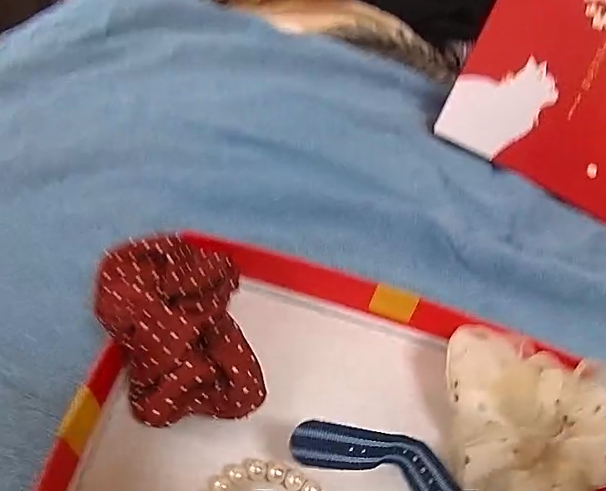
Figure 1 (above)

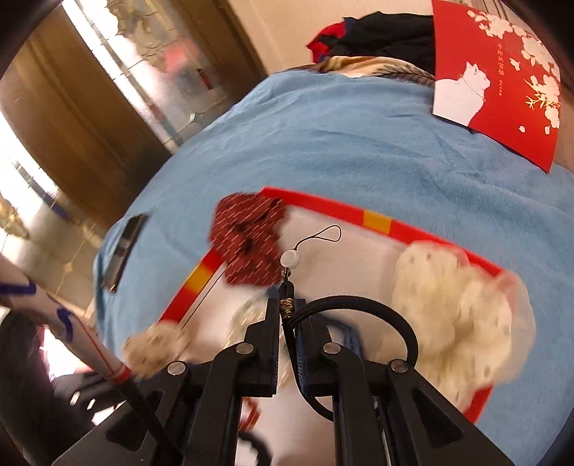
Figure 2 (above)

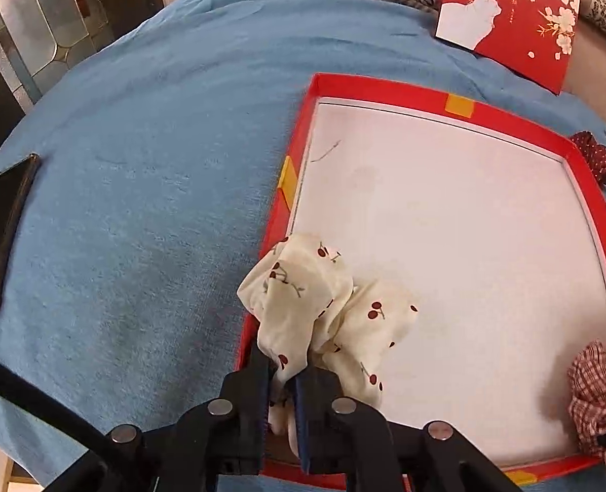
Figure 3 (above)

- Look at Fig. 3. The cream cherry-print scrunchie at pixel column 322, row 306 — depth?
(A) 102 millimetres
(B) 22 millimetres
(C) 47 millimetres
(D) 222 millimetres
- A
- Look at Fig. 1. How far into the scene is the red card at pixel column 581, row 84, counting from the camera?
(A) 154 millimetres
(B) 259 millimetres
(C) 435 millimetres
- C
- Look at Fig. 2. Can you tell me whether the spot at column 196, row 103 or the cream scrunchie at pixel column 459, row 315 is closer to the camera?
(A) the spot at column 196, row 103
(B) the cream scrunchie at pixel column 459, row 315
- B
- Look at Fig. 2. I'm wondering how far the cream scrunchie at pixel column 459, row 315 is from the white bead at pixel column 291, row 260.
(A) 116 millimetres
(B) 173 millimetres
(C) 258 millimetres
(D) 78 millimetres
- A
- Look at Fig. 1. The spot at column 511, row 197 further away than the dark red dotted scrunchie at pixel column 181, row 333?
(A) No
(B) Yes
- B
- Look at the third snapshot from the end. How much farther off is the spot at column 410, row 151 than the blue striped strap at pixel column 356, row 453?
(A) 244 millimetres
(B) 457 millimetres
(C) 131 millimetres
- A
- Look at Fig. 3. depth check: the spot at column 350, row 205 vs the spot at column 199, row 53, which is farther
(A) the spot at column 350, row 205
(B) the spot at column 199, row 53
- B
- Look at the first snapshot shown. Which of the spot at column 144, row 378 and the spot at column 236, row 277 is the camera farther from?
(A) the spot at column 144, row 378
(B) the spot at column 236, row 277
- B
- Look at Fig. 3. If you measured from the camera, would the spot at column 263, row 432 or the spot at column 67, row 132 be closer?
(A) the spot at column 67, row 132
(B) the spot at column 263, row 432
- B
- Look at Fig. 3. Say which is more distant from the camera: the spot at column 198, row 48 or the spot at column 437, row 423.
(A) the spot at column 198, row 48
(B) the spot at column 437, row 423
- A
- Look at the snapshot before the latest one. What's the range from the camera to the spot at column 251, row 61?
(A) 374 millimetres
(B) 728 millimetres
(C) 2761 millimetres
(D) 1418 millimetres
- B
